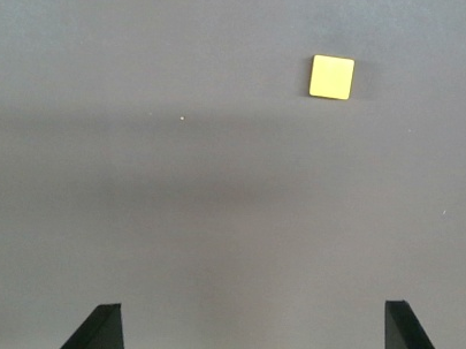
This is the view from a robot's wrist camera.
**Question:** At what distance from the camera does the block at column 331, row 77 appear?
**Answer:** The depth is 55.9cm.

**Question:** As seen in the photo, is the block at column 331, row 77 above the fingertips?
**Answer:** Yes.

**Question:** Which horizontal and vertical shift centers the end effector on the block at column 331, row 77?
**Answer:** 7.5cm right and 10.1cm up in the gripper's frame.

